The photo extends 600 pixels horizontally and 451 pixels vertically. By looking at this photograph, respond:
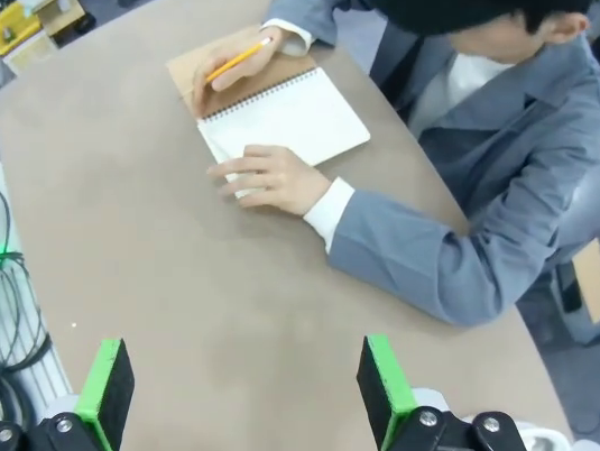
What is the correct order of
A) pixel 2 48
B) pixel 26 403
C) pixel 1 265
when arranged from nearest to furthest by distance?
1. pixel 26 403
2. pixel 1 265
3. pixel 2 48

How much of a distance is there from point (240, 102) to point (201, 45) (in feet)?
0.469

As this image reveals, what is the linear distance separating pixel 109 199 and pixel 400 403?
538 millimetres

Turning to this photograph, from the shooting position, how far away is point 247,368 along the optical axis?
481mm

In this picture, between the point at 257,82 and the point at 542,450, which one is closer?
the point at 542,450

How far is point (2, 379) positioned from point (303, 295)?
0.578 m

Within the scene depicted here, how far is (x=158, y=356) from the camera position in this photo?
0.480 meters

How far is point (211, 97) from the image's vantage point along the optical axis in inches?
22.74

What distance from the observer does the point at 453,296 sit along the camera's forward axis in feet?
1.492

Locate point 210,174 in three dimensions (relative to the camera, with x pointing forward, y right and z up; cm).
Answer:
(48.6, -10.8, 6.3)

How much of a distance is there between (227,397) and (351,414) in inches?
6.18

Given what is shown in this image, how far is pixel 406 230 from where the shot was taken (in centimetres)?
46.7

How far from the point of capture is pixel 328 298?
1.670ft

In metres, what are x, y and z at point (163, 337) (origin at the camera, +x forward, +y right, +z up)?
(0.487, -0.174, -0.141)

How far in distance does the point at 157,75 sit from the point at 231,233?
297 millimetres

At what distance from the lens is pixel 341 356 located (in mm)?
489

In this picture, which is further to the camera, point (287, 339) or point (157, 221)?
point (157, 221)

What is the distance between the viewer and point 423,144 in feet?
2.106

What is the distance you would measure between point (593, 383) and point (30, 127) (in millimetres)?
2059

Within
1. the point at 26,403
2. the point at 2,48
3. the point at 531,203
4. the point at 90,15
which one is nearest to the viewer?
the point at 531,203

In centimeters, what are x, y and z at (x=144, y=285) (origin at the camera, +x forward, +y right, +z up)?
(50.5, -20.4, -7.7)

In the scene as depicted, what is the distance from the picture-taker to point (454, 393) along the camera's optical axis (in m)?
0.479

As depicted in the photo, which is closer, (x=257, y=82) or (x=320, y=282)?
(x=320, y=282)
